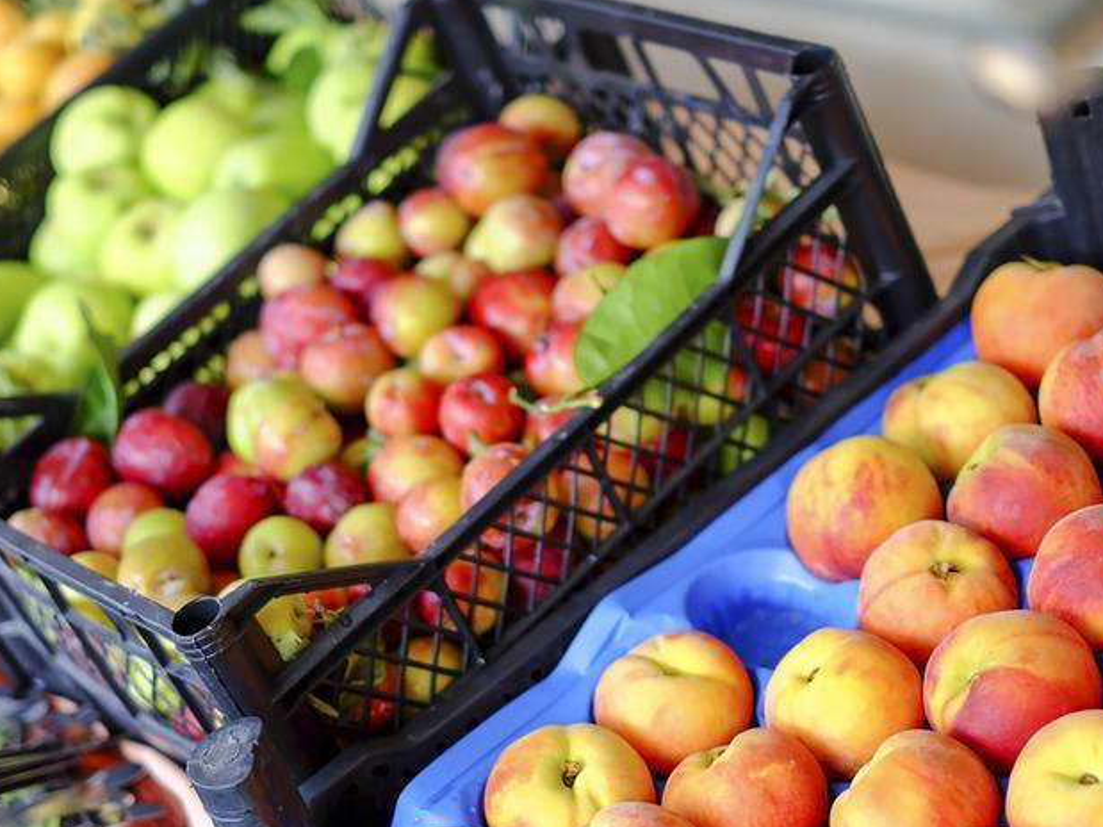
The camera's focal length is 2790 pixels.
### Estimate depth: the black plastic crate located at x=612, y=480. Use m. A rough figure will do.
1.2 m

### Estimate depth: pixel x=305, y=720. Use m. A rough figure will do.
1.1 m

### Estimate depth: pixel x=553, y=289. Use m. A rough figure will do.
1.4 m

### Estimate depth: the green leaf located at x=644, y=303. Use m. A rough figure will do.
1.3 m

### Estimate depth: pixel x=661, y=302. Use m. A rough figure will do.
1.3 m

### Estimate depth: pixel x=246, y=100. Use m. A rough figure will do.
1.6 m

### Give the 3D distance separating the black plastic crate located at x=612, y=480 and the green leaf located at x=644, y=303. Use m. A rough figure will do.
0.1 m

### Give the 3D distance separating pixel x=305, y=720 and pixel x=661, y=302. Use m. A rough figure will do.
0.3 m

